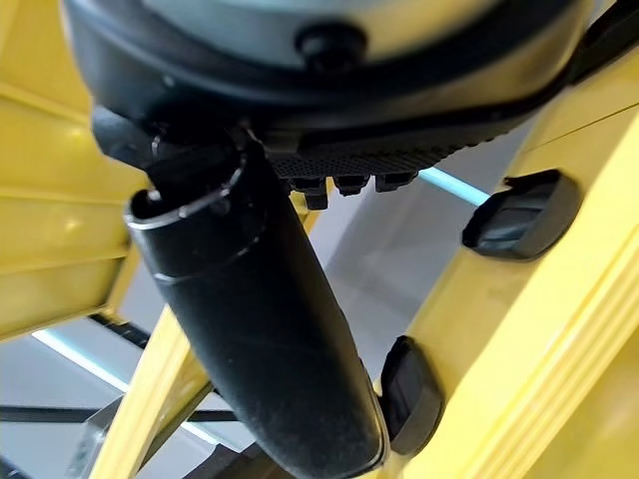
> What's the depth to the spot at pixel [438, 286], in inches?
28.7 inches.
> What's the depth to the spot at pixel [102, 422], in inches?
17.9 inches.
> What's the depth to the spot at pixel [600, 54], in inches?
19.0 inches.
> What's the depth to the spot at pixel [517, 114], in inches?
2.5 inches.
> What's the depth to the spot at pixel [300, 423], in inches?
3.1 inches.
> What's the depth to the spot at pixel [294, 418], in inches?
3.1 inches.
